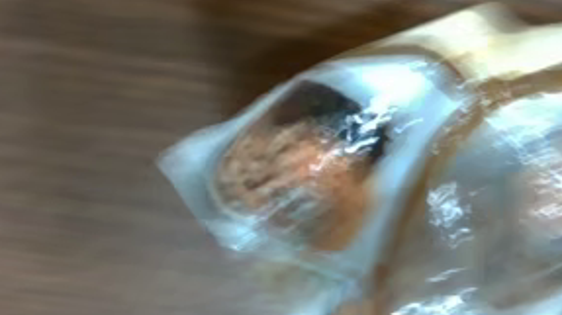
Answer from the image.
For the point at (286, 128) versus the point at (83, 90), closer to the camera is the point at (286, 128).
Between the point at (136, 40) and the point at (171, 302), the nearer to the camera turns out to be the point at (136, 40).
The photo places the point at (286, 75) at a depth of 14.5 cm.
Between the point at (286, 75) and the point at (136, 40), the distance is 3.4 cm.
